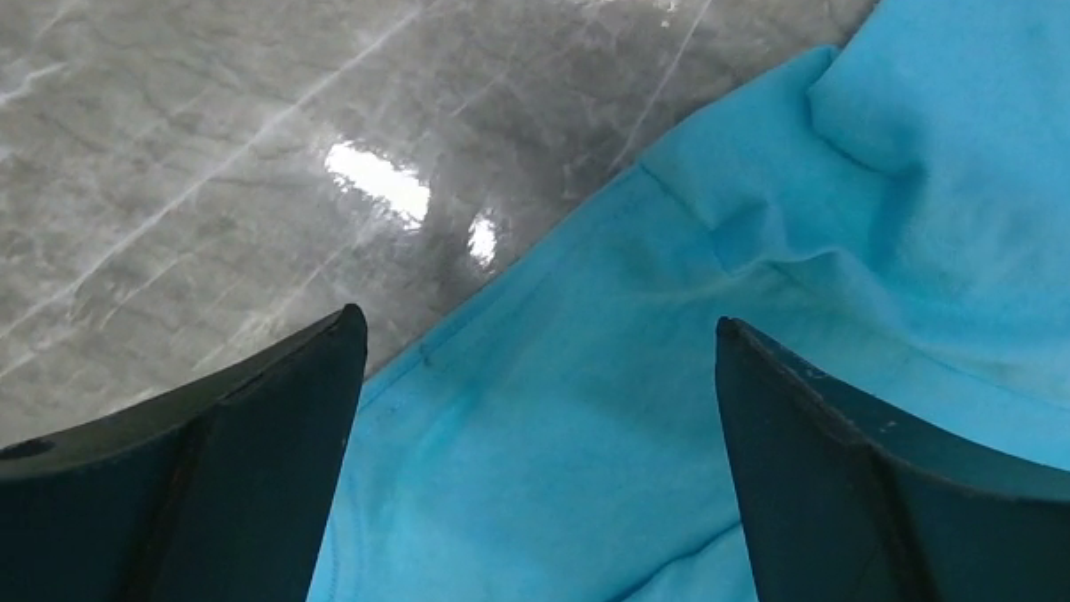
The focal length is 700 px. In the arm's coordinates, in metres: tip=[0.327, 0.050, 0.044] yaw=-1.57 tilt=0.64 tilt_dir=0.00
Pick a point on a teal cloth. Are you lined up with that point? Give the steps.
Teal cloth: at (909, 203)
Spot straight below the gripper: (544, 285)
Gap right in the image ~ 0.088 m
Gap up in the image ~ 0.024 m
Image right, in the arm's axes = (cos(yaw), sin(yaw)) = (cos(-1.57), sin(-1.57)) = (0.001, -1.000)
Image up, in the arm's axes = (-sin(yaw), cos(yaw)) = (1.000, 0.001)
Move = gap right * image right + gap up * image up = 0.088 * (0.001, -1.000) + 0.024 * (1.000, 0.001) = (0.024, -0.088) m
New position = tip + move = (0.327, 0.050) + (0.024, -0.088) = (0.351, -0.038) m
Distance to move = sqrt(0.024**2 + (-0.088)**2) = 0.091 m
Lined up (within 0.02 m)? 0.091 >= 0.02, so no
